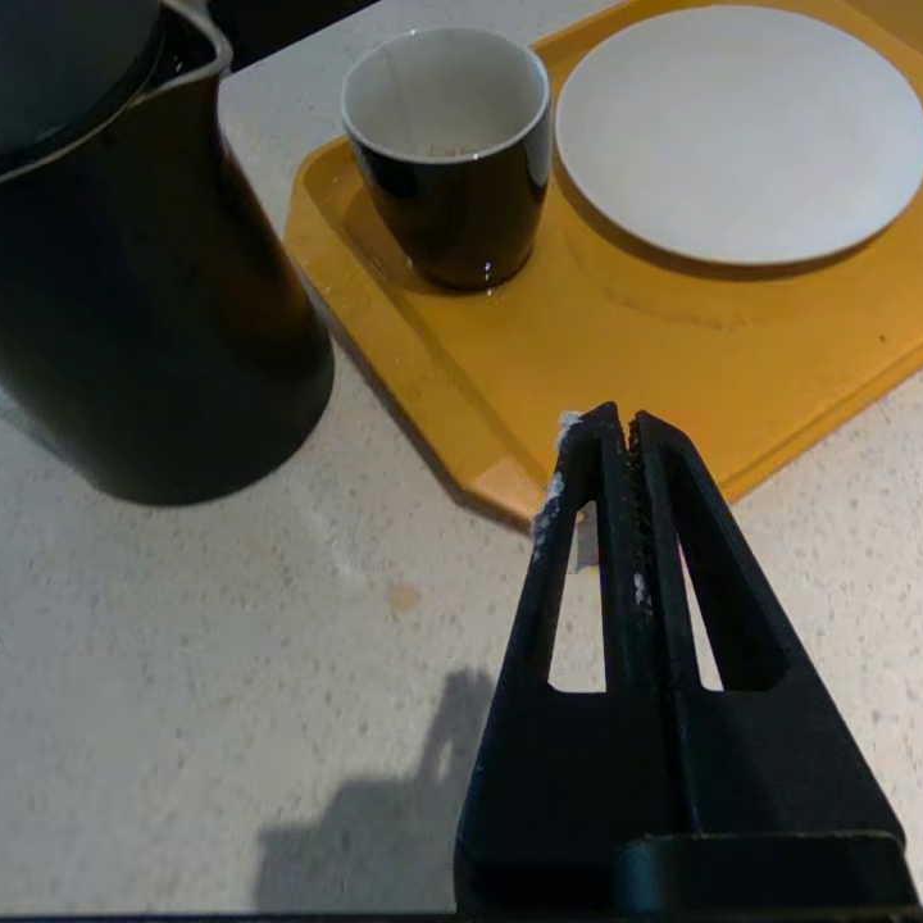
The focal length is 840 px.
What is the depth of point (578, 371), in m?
0.399
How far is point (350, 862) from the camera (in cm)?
30.2
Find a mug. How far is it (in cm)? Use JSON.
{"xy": [448, 123], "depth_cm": 40.0}
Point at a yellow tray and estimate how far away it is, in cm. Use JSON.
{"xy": [755, 354], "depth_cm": 40.2}
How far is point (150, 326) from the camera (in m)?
0.287
